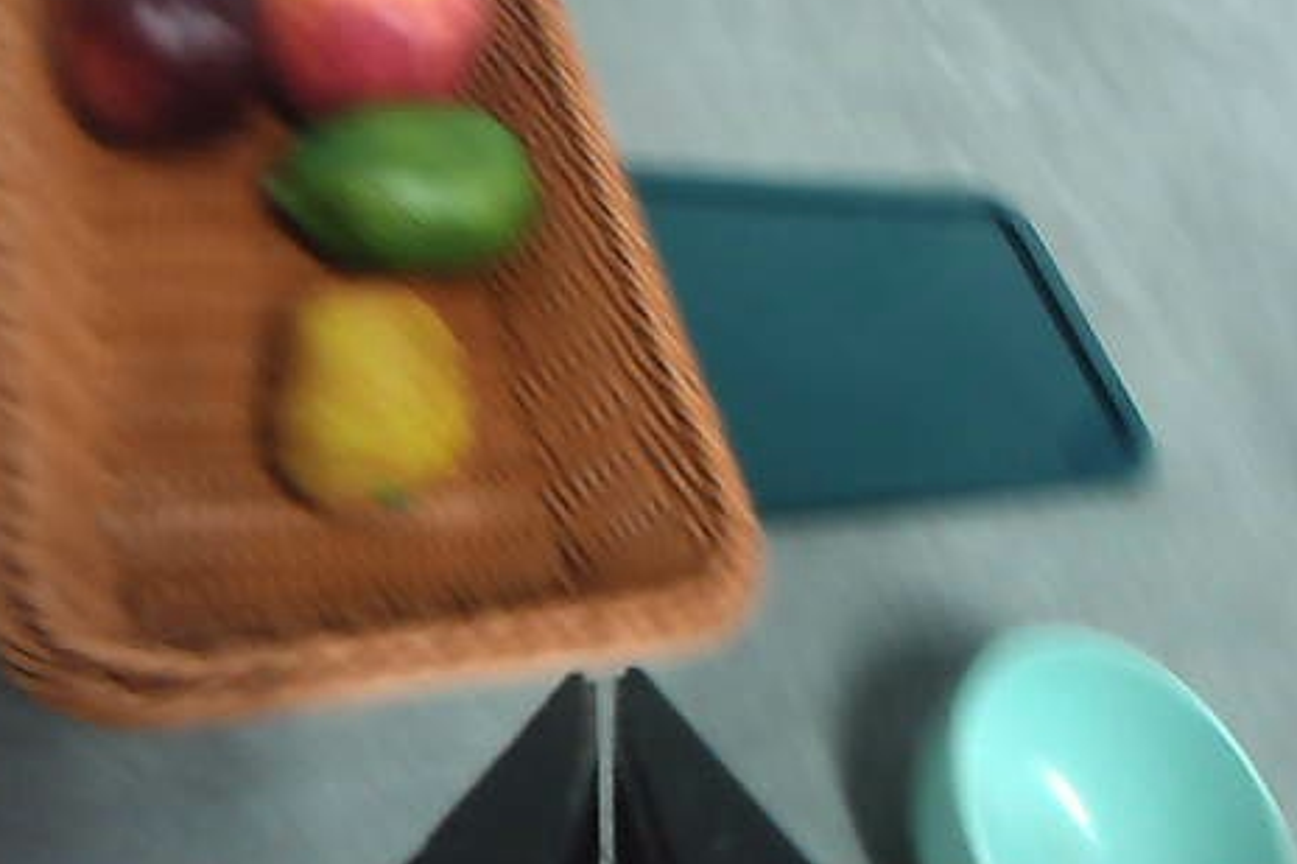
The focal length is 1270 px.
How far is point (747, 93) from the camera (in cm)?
58.5
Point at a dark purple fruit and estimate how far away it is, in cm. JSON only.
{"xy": [155, 37], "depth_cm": 36.7}
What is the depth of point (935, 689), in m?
0.44
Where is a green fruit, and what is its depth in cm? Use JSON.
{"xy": [392, 185], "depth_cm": 38.2}
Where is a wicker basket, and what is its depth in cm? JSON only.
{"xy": [155, 582], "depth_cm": 33.4}
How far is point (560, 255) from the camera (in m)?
0.42
